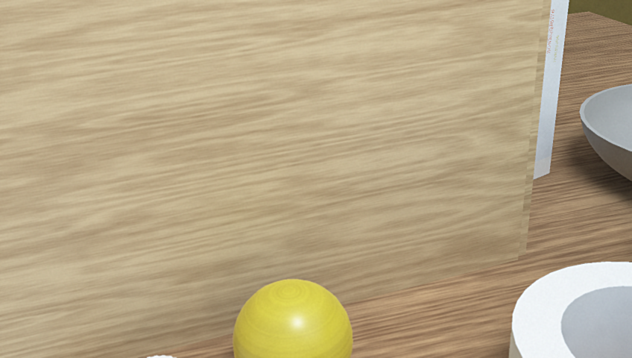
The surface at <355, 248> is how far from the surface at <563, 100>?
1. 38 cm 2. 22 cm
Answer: 1
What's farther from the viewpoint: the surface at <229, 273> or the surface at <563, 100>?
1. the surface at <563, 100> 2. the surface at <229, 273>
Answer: 1
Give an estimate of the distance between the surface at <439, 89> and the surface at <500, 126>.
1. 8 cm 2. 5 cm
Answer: 2
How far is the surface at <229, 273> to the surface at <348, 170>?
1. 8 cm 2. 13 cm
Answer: 1
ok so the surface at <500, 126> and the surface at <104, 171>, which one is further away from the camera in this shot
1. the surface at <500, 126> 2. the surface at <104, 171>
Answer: 1
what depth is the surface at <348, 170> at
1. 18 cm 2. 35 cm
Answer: 2
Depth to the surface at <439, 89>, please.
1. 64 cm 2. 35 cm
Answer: 2
